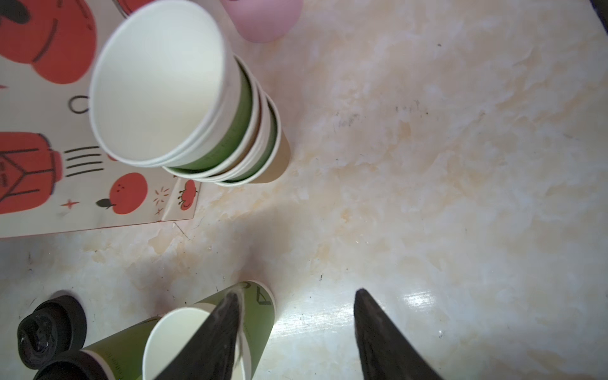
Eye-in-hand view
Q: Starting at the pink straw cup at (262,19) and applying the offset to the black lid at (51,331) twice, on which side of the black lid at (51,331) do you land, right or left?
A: Left.
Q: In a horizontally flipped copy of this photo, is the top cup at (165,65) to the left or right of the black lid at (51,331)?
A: Left.
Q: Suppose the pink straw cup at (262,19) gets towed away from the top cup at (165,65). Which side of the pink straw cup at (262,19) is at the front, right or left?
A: Right.
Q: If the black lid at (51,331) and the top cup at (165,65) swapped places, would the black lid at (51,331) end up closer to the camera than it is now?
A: Yes.
